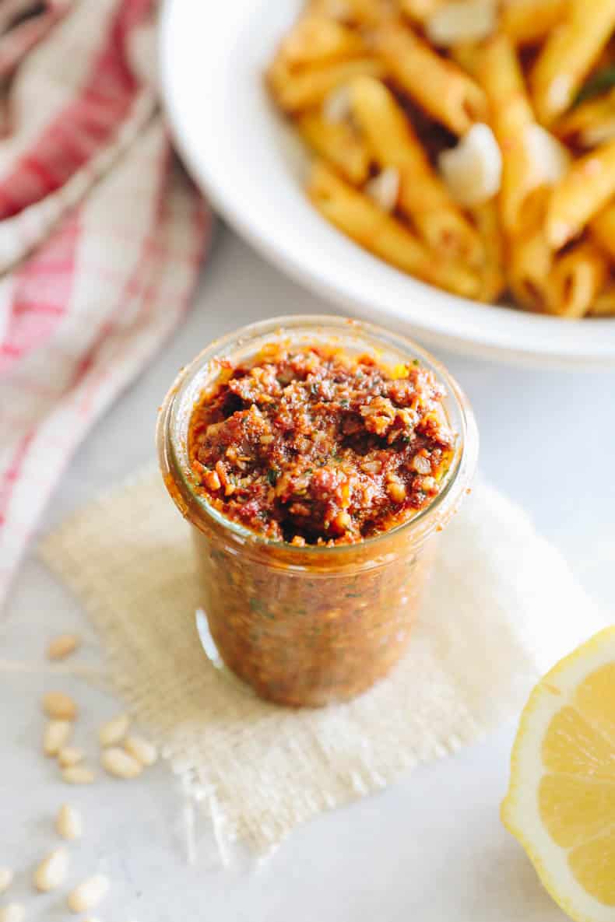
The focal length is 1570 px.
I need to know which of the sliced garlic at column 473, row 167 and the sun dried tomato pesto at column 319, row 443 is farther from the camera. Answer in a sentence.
Between the sliced garlic at column 473, row 167 and the sun dried tomato pesto at column 319, row 443, the one lying at greater depth is the sliced garlic.

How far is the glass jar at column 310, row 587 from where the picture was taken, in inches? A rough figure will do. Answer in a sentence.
The z-distance from the camera to the glass jar at column 310, row 587 is 13 inches.

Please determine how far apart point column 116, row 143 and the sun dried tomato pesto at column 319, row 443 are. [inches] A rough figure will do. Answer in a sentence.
The distance of point column 116, row 143 from the sun dried tomato pesto at column 319, row 443 is about 6 inches.

